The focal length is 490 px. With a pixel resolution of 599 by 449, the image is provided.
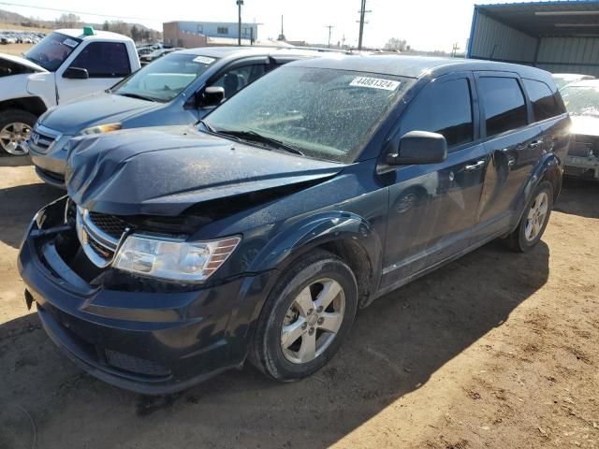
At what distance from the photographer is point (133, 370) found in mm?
2309

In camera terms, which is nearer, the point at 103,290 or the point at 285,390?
the point at 103,290

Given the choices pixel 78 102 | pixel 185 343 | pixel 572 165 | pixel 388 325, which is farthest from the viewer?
pixel 572 165

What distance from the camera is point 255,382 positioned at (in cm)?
279

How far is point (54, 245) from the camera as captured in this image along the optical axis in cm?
281

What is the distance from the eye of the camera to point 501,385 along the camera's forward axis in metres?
2.92

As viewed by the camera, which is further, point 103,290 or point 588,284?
point 588,284

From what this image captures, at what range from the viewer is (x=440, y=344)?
3.31 meters

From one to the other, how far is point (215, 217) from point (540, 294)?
3112 millimetres

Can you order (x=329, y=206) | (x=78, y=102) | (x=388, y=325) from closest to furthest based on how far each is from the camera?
(x=329, y=206), (x=388, y=325), (x=78, y=102)

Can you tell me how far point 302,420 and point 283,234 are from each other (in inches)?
38.9

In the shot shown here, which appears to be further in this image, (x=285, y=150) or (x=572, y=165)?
(x=572, y=165)

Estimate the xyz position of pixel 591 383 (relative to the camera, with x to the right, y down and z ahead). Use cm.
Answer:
(179, 97, 299)

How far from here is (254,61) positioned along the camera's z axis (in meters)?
6.27

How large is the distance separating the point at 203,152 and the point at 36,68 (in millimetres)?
6211

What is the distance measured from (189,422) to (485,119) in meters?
2.98

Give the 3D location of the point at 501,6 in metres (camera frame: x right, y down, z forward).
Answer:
(7.11, -7.71, 17.27)

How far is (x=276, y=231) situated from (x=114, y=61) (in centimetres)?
707

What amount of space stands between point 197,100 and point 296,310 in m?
3.81

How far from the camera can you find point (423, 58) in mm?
3713

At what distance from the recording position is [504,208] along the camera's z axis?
13.8 ft

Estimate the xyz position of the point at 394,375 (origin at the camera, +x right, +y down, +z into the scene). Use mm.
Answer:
(575, 914, 2961)

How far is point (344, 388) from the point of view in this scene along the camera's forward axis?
280 cm
